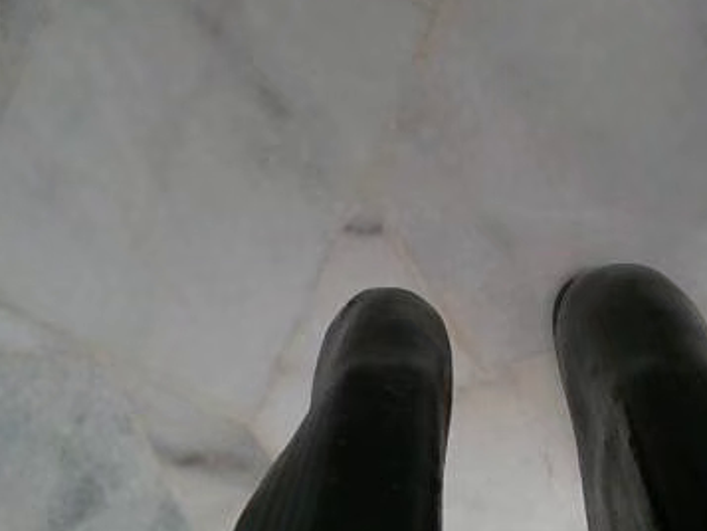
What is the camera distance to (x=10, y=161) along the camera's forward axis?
75.4cm

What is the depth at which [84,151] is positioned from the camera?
73.6 centimetres

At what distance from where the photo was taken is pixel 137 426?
743 mm

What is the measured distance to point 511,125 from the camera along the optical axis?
641 millimetres

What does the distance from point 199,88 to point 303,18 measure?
107 millimetres

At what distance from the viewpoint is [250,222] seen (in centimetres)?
70.2

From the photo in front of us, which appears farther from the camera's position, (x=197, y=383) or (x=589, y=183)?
(x=197, y=383)

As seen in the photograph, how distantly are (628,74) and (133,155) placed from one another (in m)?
0.42

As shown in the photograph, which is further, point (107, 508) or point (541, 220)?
point (107, 508)

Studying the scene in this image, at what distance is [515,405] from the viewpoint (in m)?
0.66

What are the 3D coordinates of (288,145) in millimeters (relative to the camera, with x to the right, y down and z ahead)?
(-53, -100, 688)

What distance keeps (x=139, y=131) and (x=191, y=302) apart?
0.15m

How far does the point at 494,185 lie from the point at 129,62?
1.082ft

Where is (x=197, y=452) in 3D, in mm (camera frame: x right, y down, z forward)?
(-137, 166, 731)

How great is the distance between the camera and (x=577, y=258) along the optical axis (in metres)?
0.64

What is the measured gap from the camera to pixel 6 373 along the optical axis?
771 millimetres
